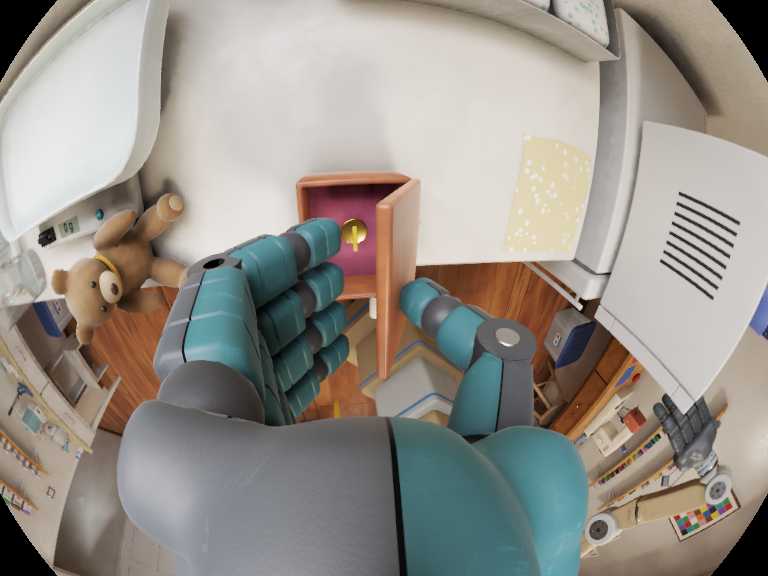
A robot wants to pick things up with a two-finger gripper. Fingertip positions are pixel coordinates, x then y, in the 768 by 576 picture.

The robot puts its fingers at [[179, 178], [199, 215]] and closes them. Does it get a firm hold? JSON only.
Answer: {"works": false, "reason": "slips"}

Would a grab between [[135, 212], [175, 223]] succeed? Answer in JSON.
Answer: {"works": false, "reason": "slips"}

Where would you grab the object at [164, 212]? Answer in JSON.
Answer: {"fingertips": [[158, 189], [195, 218]]}

